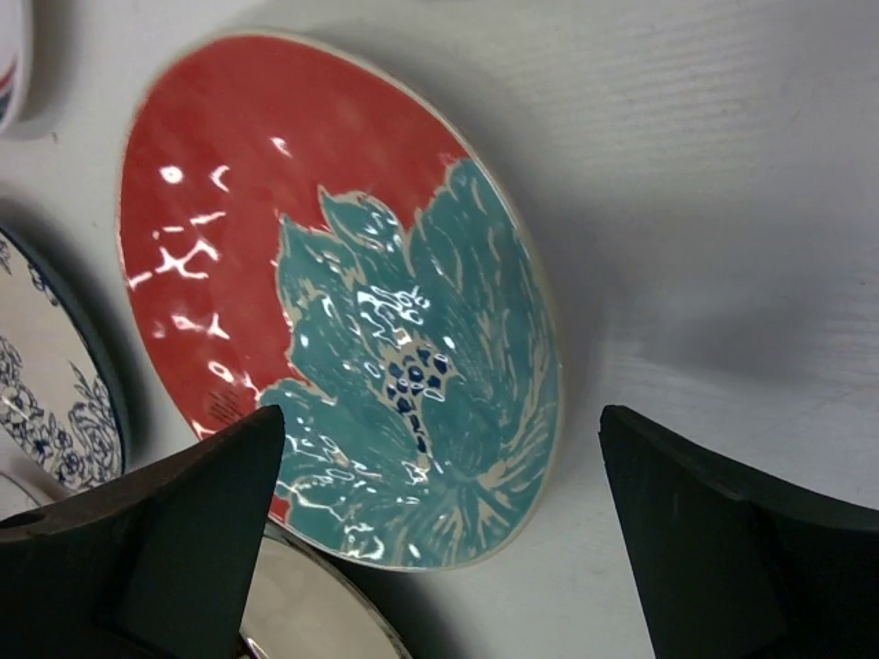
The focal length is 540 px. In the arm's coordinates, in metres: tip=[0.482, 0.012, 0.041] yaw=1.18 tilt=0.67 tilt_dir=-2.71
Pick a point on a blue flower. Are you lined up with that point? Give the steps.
Blue flower: at (344, 288)
Where the gripper would land, going straight down: (494, 366)
Error right in the picture ≈ -0.064 m
Error up in the picture ≈ 0.015 m
Picture right, in the arm's axes = (cos(yaw), sin(yaw)) = (cos(1.18), sin(1.18)) = (0.381, 0.925)
Picture up, in the arm's axes = (-sin(yaw), cos(yaw)) = (-0.925, 0.381)
Move = error right · picture right + error up · picture up = -0.064 · (0.381, 0.925) + 0.015 · (-0.925, 0.381) = (-0.038, -0.053) m
New position = tip + move = (0.482, 0.012) + (-0.038, -0.053) = (0.444, -0.041) m
Distance to move = √((-0.038)² + (-0.053)²) = 0.065 m
Lined up (within 0.02 m)? 0.065 ≥ 0.02, so no
